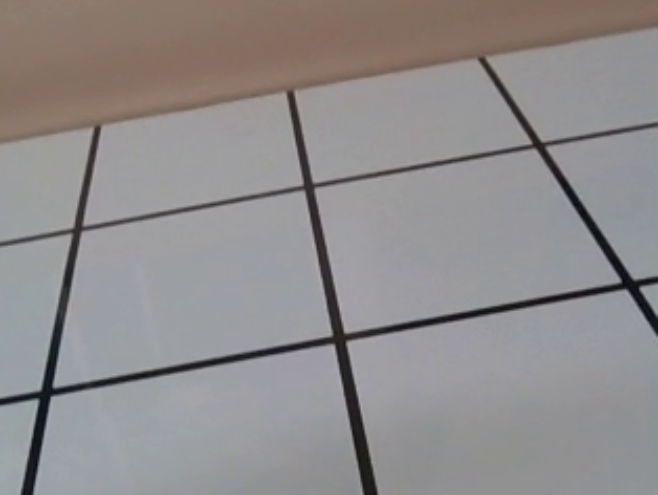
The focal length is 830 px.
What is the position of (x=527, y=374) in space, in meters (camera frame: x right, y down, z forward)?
(0.062, 0.039, 0.253)

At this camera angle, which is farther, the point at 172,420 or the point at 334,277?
the point at 334,277

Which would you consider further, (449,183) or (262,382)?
(449,183)

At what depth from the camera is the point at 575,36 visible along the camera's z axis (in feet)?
1.53

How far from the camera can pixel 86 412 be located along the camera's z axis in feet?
0.87

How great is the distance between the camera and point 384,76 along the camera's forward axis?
1.455 ft

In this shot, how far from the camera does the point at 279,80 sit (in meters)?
0.46

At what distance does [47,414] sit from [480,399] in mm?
140

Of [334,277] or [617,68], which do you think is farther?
[617,68]

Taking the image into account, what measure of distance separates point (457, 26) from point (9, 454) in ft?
1.06

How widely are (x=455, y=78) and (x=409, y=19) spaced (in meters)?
0.05

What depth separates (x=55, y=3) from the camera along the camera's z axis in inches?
17.22

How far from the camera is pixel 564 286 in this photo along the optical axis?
285 millimetres

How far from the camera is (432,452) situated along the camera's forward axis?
0.23 m

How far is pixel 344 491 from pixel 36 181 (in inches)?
9.66

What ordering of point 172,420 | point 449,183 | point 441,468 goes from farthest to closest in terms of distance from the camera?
point 449,183, point 172,420, point 441,468

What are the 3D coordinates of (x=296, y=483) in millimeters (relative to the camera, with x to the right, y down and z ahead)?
(-9, 67, 230)

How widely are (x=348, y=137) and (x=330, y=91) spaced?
0.05 meters

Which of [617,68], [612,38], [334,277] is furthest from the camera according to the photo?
[612,38]

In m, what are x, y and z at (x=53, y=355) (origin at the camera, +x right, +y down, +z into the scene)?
(-0.097, 0.038, 0.291)

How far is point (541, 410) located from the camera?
0.788ft

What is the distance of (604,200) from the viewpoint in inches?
12.81

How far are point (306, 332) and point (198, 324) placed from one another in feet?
0.13
